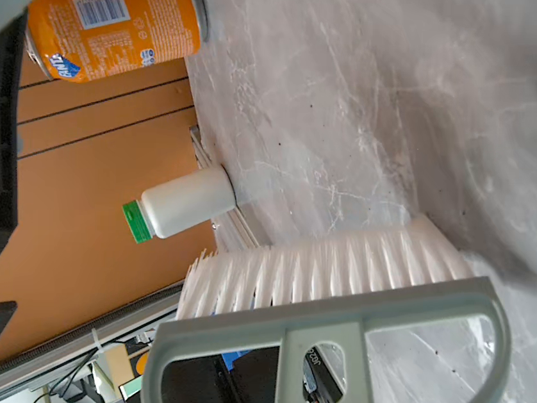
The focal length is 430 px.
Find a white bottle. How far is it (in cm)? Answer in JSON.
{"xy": [176, 204], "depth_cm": 43.9}
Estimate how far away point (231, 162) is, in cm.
42.9
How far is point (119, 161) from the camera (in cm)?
54.9
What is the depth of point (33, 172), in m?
0.499
